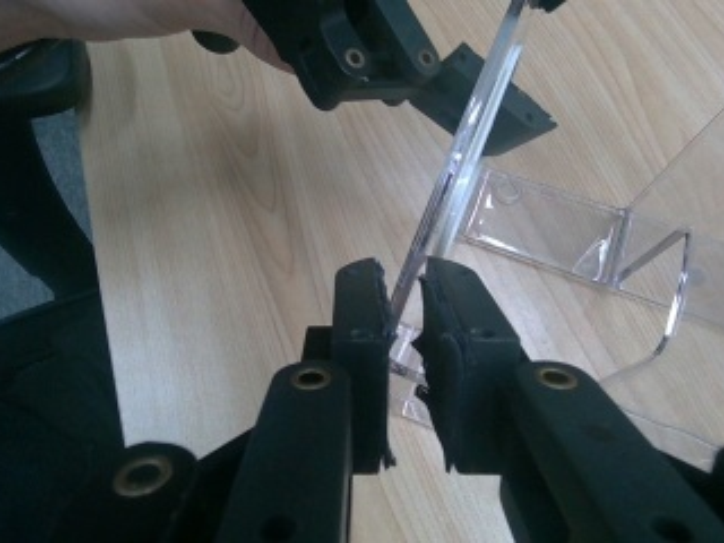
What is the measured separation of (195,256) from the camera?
0.872ft

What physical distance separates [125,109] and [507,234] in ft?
0.805

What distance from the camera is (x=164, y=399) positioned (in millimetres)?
237

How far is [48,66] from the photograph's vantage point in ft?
0.904

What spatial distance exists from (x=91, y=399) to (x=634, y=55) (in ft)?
1.350

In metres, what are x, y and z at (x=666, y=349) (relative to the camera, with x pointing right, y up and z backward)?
(0.144, -0.037, -0.232)

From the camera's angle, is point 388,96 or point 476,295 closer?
point 476,295

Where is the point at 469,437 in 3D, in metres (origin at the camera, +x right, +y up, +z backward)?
(0.017, -0.027, -0.079)

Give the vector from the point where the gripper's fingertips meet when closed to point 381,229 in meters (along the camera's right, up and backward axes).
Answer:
(0.002, 0.029, -0.154)

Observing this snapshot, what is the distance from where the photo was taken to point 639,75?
297mm

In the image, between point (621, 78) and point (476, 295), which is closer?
point (476, 295)

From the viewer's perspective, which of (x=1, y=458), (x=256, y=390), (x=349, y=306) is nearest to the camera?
(x=349, y=306)

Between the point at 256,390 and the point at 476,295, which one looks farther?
the point at 256,390

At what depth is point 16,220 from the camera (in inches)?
14.97

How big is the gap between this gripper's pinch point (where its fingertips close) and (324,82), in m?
0.063

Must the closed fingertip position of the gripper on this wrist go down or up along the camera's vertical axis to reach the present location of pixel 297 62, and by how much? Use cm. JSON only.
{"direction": "up", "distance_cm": 6.4}

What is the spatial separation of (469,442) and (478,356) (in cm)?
1.5

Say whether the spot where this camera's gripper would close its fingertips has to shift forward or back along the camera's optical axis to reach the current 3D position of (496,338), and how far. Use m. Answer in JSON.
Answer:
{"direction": "back", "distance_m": 0.036}

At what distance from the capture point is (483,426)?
0.079 meters

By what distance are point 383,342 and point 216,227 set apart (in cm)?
21.4

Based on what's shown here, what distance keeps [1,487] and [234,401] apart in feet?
0.490

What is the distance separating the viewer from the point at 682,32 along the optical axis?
308 mm

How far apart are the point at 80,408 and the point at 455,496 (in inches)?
9.90

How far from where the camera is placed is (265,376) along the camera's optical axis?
0.239 meters

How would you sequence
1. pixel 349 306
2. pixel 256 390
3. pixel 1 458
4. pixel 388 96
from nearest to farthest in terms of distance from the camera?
pixel 349 306 < pixel 388 96 < pixel 256 390 < pixel 1 458

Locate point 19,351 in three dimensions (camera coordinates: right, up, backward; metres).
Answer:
(-0.275, -0.064, -0.389)

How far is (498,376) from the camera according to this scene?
0.077 m
